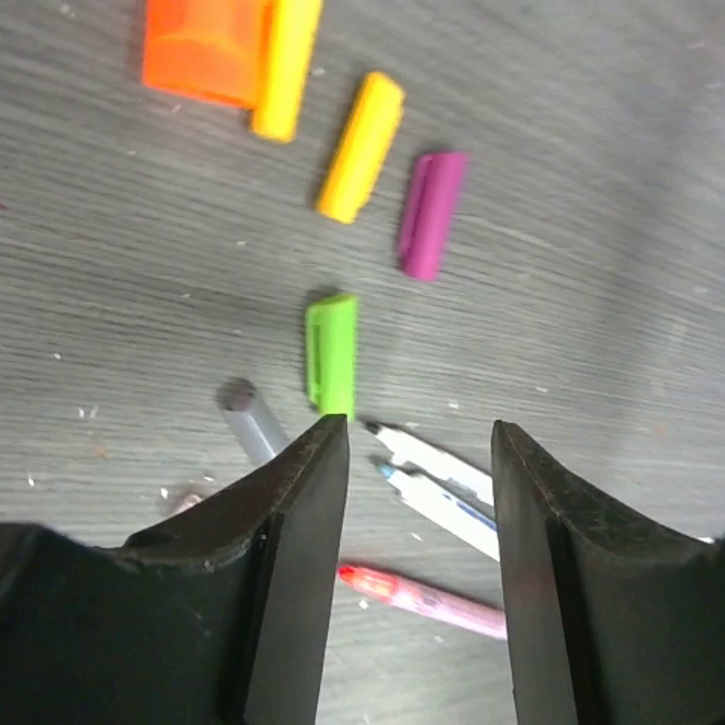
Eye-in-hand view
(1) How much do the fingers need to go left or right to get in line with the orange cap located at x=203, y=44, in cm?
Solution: 5.1 cm to the left.
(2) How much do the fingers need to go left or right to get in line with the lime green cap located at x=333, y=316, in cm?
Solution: 2.6 cm to the left.
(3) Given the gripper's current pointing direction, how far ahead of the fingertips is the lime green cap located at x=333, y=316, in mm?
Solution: 43 mm.
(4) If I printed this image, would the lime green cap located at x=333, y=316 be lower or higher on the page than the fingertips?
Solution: Higher.
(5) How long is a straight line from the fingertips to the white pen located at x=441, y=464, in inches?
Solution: 3.2 in.
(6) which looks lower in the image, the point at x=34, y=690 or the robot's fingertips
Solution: The point at x=34, y=690.
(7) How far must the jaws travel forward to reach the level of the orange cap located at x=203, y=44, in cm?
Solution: 6.4 cm.
